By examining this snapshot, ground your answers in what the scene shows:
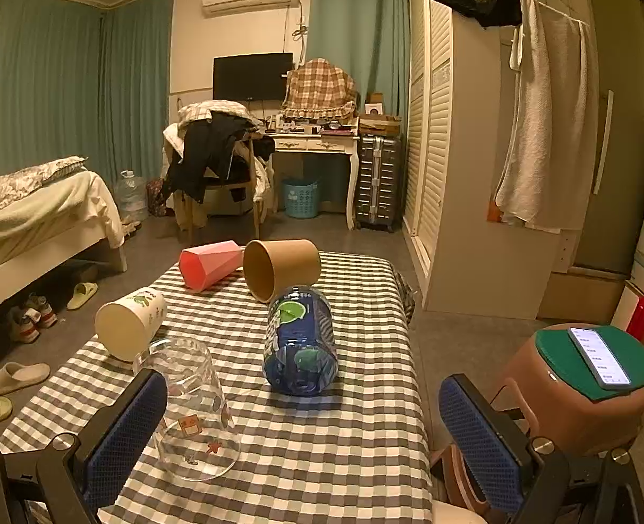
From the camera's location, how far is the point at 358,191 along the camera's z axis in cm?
238.5

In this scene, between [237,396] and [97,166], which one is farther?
[97,166]

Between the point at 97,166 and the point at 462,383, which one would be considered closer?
the point at 462,383

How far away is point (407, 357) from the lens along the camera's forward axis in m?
0.346

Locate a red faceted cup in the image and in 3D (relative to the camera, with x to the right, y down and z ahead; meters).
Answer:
[206,264], at (-0.168, 0.003, 0.458)

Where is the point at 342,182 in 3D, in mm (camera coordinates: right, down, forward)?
(171, -657, 2650)

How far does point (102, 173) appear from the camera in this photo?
2975 mm

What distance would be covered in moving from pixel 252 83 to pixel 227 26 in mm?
688

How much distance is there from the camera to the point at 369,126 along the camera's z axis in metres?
2.215

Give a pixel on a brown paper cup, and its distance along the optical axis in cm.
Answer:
(281, 267), 42.5 cm

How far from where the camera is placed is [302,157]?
267.4cm

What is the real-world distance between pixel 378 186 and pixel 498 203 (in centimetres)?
123.1

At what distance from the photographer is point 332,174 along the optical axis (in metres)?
2.648

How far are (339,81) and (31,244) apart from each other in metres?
2.370

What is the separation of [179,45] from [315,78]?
1.477 m

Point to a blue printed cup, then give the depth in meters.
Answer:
(301,343), 0.268 meters

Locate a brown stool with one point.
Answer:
(579, 422)

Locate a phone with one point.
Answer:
(599,355)

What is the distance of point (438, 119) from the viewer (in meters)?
1.586

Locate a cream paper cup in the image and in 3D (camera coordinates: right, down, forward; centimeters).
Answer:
[128, 322], at (-20.2, 6.2, 29.6)

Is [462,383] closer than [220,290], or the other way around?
[462,383]

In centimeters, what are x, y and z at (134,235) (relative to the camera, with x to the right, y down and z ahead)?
(-142.3, -21.4, 220.8)

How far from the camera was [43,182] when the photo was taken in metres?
0.996
